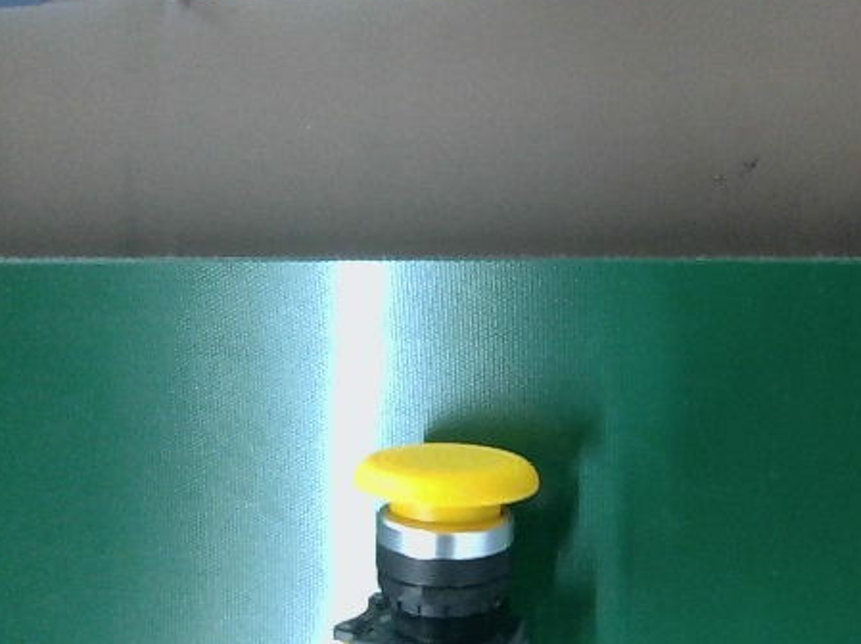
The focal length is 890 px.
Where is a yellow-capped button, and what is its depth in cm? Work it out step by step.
Pixel: (438, 483)
Edge pixels: (357, 485), (537, 485)
Apparent size = 537 - 357 = 180 px
Physical size ≈ 3.8 cm
Depth = focal length × physical size / apparent size = 890 × 3.8 / 180 = 18.8 cm
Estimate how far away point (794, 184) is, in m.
0.250
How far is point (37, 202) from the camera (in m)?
0.303
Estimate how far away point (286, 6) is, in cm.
27.6
